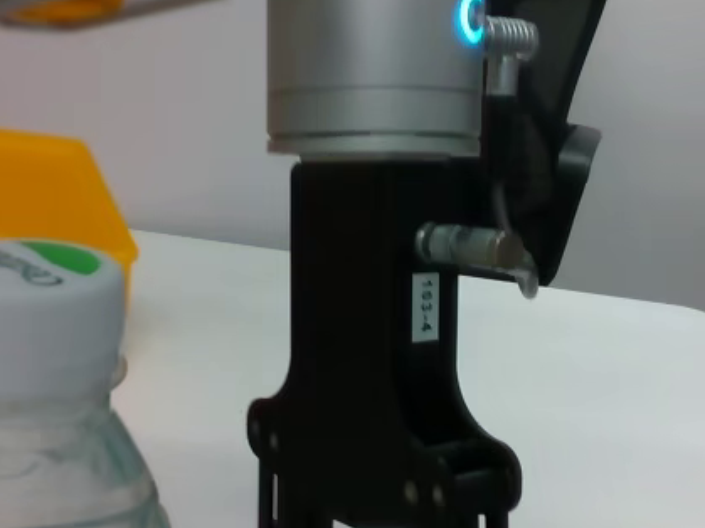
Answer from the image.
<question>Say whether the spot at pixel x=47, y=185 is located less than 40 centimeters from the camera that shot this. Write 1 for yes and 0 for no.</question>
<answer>0</answer>
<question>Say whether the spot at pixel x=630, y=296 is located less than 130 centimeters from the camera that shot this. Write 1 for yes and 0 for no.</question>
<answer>0</answer>
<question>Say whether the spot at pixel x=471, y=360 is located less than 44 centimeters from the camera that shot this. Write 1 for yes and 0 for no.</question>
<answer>0</answer>
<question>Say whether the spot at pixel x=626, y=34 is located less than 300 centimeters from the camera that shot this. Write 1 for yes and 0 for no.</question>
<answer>1</answer>
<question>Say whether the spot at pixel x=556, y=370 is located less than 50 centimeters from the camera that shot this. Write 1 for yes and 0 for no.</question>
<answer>0</answer>
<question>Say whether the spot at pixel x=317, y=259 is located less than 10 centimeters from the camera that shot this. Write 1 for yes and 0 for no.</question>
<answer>0</answer>
